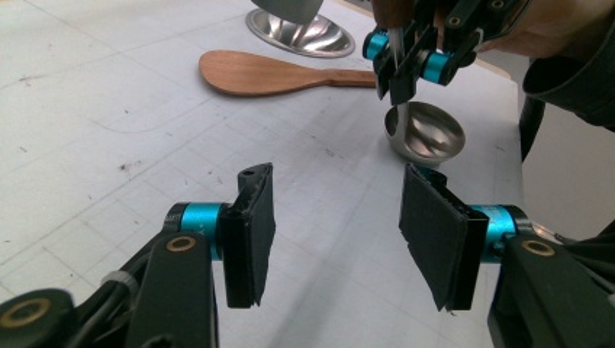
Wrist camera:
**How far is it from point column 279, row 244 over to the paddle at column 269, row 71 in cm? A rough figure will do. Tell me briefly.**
approx 19 cm

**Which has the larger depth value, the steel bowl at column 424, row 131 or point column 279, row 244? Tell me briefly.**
I think the steel bowl at column 424, row 131.

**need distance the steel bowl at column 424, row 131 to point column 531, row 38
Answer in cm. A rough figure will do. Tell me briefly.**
Roughly 10 cm in a straight line.

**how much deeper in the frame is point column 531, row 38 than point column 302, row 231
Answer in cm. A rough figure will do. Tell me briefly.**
Something like 3 cm.

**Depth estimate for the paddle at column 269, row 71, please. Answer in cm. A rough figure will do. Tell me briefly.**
Maybe 31 cm.

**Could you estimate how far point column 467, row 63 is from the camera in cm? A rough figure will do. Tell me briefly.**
Around 17 cm.

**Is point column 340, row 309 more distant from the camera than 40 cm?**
nope

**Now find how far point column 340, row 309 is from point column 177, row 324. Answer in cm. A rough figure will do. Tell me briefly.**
I get 13 cm.

